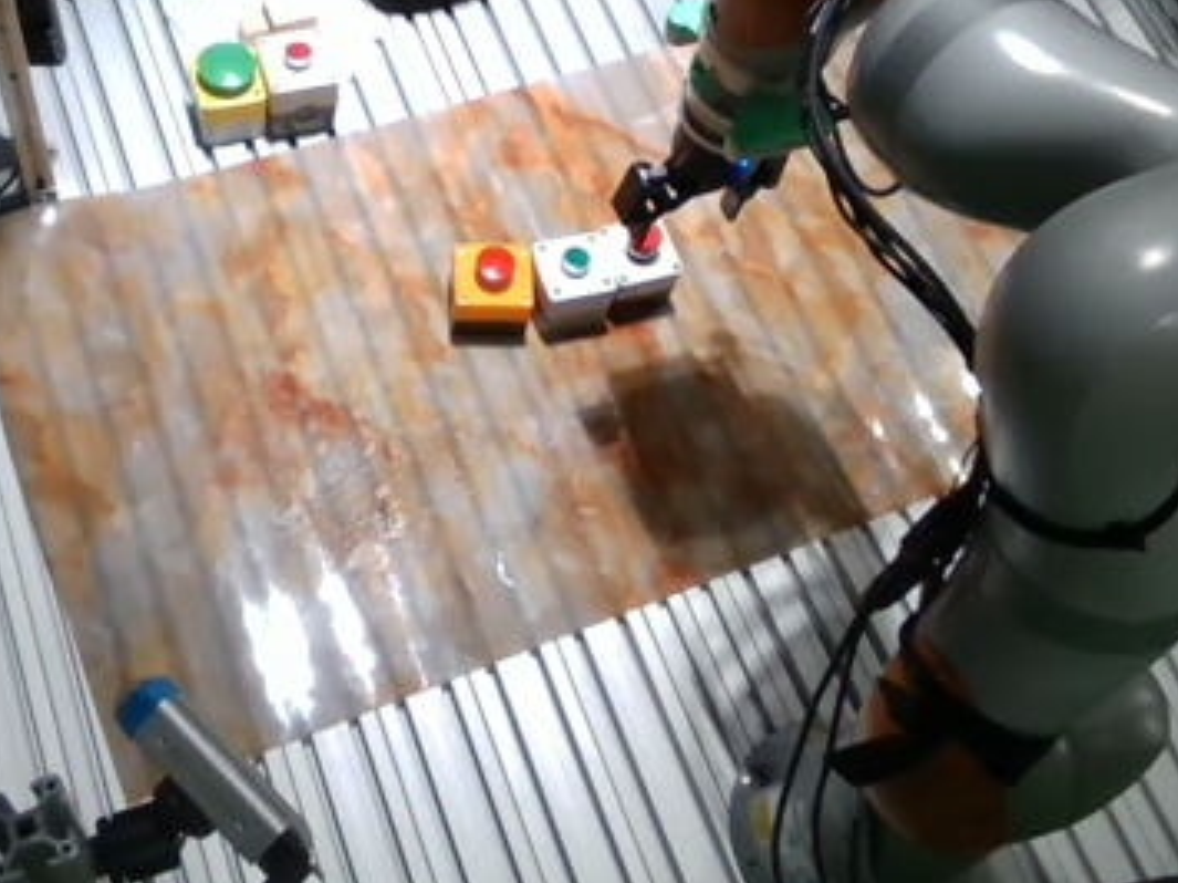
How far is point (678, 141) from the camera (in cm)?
122.5
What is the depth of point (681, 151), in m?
1.222
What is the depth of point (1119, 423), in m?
0.720
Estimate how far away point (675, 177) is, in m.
1.241
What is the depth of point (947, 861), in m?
0.976
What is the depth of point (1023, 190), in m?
0.838
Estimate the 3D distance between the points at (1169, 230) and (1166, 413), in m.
0.086
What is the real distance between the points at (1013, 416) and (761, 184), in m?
0.587
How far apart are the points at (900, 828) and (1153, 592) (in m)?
0.244
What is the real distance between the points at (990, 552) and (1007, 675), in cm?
7.6
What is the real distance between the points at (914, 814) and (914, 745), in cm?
4.9
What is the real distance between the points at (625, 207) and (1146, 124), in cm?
53.0
